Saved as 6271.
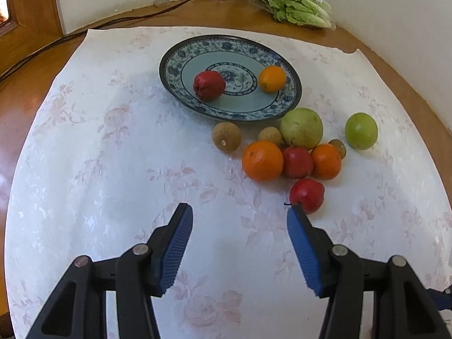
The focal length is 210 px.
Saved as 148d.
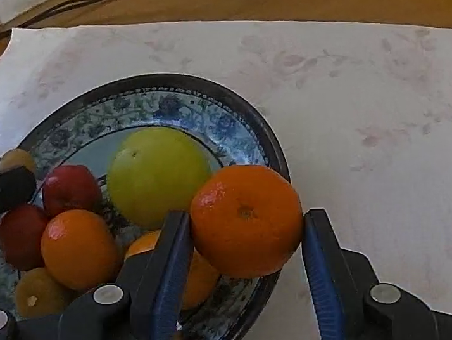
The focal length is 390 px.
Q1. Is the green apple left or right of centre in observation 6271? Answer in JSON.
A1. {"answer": "right"}

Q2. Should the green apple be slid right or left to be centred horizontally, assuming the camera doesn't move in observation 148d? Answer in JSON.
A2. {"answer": "right"}

